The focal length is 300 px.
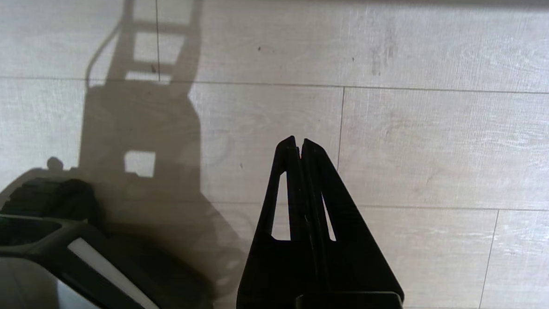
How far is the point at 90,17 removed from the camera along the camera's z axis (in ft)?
1.467

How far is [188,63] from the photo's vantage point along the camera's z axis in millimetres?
460

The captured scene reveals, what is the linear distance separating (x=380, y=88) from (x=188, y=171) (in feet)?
1.091

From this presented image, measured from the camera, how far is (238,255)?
524 mm

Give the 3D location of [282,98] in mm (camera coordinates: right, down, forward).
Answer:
(12, -87, 469)

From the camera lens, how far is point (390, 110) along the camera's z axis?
469 millimetres

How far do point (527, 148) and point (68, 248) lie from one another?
2.119 feet

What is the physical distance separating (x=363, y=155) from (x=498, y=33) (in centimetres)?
26.6

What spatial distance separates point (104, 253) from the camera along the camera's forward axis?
0.316m

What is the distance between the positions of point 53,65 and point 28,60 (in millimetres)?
37

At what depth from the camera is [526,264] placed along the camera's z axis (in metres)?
0.525

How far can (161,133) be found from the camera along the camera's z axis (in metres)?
0.482

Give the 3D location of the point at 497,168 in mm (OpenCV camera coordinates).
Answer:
(365, 22, 486)

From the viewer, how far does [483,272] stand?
1.734ft

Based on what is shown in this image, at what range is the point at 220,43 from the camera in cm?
45.3

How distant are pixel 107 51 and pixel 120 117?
100 millimetres

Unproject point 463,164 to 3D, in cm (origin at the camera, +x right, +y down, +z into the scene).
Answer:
(30.7, 1.6, 48.4)

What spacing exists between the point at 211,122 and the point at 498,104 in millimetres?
451
